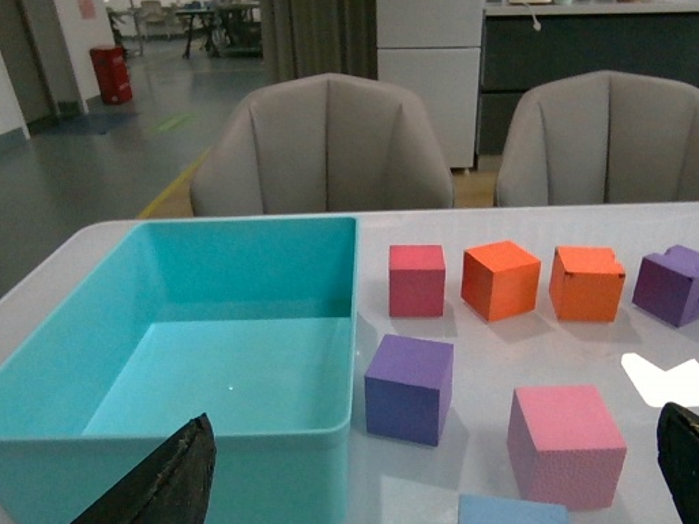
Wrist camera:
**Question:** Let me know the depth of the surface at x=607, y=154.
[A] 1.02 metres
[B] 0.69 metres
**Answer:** [A]

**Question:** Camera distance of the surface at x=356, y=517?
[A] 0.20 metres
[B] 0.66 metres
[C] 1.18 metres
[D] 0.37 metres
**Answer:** [D]

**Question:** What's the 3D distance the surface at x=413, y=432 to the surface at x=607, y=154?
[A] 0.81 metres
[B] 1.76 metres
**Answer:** [A]

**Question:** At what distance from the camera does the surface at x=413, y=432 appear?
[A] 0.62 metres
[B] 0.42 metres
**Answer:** [B]

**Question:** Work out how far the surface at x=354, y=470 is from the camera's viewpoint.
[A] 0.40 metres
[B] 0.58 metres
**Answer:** [A]

